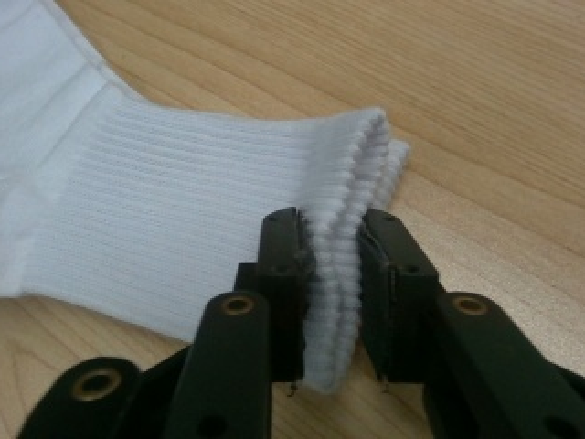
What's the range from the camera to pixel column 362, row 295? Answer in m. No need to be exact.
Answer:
About 0.09m from the camera.
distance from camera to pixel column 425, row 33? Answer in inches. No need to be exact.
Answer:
Around 6in.
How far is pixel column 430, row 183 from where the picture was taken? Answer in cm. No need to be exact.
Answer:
Around 12cm.
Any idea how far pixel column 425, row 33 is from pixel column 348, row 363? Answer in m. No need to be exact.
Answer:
They're about 0.12m apart.
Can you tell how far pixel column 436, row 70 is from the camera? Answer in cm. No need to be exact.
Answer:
Roughly 13cm from the viewpoint.
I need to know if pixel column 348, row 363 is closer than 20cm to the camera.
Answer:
yes
